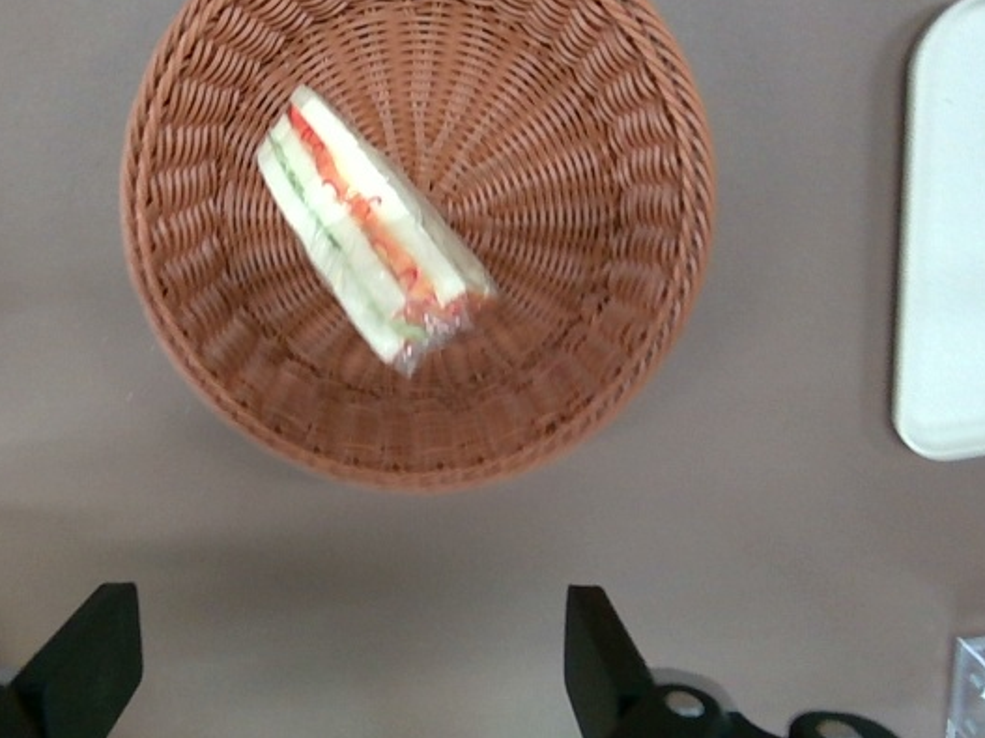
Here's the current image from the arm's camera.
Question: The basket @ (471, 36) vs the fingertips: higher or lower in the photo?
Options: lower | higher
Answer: higher

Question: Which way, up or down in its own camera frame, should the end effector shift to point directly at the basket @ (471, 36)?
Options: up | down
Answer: up

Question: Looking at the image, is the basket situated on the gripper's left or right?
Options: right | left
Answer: right

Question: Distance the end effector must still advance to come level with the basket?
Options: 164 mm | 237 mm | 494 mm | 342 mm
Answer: 237 mm

